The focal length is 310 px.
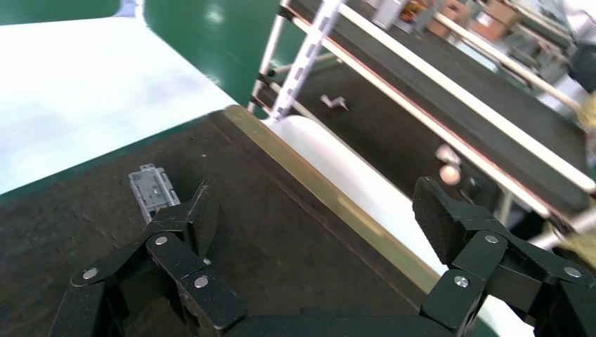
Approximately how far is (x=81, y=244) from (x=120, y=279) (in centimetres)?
24.1

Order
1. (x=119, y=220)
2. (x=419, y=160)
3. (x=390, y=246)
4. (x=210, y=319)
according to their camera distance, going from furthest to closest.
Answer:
1. (x=419, y=160)
2. (x=390, y=246)
3. (x=119, y=220)
4. (x=210, y=319)

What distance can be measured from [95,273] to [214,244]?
0.248m

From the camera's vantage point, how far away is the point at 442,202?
0.132 metres

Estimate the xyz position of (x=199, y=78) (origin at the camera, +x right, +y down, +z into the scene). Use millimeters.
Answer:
(-203, -193, 626)

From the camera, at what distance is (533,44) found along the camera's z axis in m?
3.069

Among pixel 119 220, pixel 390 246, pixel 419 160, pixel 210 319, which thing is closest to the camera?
pixel 210 319

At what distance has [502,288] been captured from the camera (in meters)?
0.102

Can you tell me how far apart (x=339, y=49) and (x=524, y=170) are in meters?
0.629

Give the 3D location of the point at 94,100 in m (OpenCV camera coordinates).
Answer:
(-0.310, -0.108, 0.460)

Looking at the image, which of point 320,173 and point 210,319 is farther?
point 320,173

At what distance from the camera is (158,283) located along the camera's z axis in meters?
0.104

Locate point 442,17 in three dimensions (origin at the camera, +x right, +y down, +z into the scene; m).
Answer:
(0.623, -0.674, 1.316)

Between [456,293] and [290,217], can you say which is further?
[290,217]

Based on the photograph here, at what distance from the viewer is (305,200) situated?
0.415m

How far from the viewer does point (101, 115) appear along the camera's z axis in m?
0.446

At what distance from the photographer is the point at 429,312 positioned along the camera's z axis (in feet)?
0.242

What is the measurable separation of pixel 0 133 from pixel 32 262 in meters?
0.193

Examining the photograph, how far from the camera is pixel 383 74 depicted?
0.920 meters

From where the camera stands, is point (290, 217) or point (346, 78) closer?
point (290, 217)

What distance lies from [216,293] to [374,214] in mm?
456

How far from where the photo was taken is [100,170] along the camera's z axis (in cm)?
33.7

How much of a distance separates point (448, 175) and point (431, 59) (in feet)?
1.704
